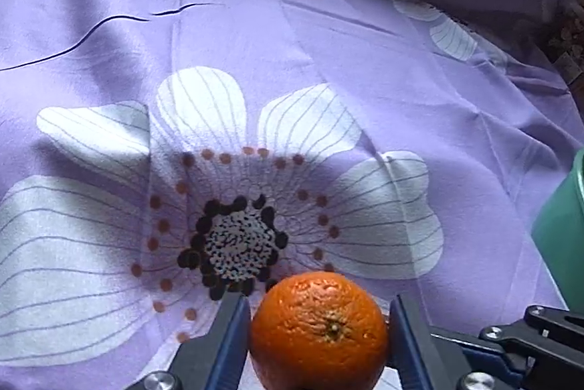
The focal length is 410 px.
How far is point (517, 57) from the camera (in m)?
0.547
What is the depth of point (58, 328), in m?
0.121
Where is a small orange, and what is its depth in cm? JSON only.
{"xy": [318, 334], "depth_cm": 10.2}
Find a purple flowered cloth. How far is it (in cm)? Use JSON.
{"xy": [43, 147], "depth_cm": 14.6}
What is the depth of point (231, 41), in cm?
28.2
